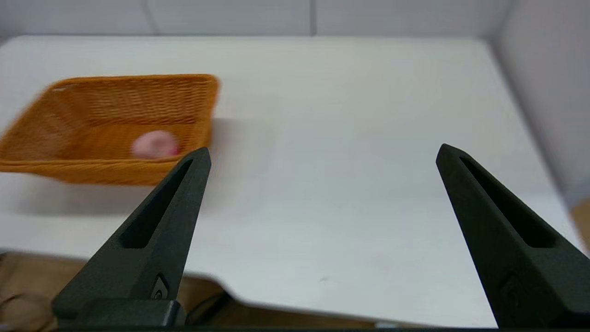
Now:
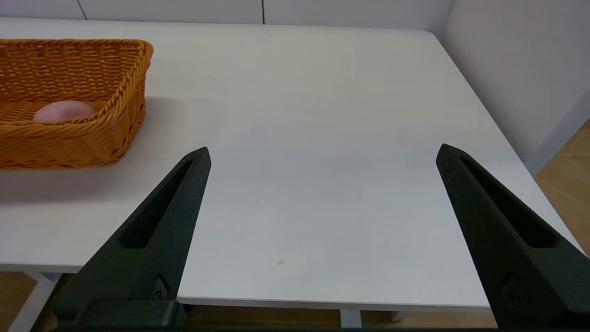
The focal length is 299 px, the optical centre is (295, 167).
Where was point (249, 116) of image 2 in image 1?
[300, 140]
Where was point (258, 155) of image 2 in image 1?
[308, 180]
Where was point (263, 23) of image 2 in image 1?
[317, 33]
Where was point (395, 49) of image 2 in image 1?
[443, 62]
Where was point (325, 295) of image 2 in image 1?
[360, 311]
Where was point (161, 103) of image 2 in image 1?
[226, 123]
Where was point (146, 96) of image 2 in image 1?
[214, 117]
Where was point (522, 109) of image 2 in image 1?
[568, 140]
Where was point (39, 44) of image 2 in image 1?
[131, 80]
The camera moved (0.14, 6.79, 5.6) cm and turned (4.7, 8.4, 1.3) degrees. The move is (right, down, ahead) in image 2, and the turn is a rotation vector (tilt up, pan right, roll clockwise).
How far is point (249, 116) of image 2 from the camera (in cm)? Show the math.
In image 1: (300, 140)
Lens distortion: small
Corrected for the turn = (300, 140) rotated by (-4.7, -8.4, -1.3) degrees = (256, 165)
Parallax in y = 165 - 116 = 49 px
Pixels from centre = 165 - 167 = -2 px
Depth = (focal length · move down - pixels from centre · move ahead) / parallax = (299 · 6.79 - (-2) · 5.6) / 49 = (2030.21 - (-11.2)) / 49 = 2041.41 / 49 = 41.7 cm
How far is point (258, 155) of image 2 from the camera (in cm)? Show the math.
In image 1: (308, 180)
Lens distortion: small
Corrected for the turn = (308, 180) rotated by (-4.7, -8.4, -1.3) degrees = (265, 205)
Parallax in y = 205 - 155 = 50 px
Pixels from centre = 205 - 167 = 38 px
Depth = (focal length · move down - pixels from centre · move ahead) / parallax = (299 · 6.79 - 38 · 5.6) / 50 = (2030.21 - 212.8) / 50 = 1817.41 / 50 = 36.3 cm
